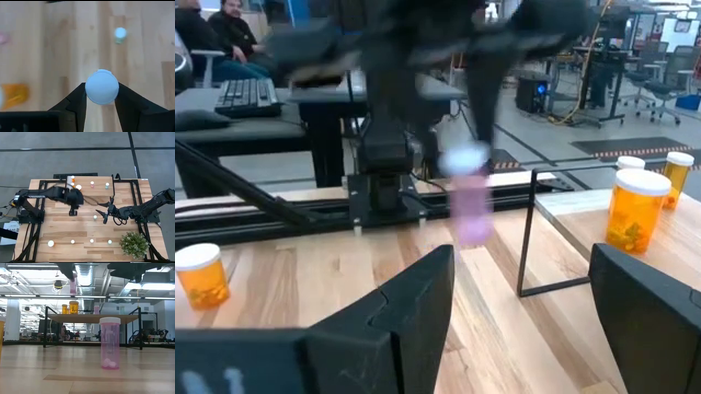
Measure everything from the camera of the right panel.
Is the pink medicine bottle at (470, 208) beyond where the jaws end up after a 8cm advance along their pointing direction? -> yes
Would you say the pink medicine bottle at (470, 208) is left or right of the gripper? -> left
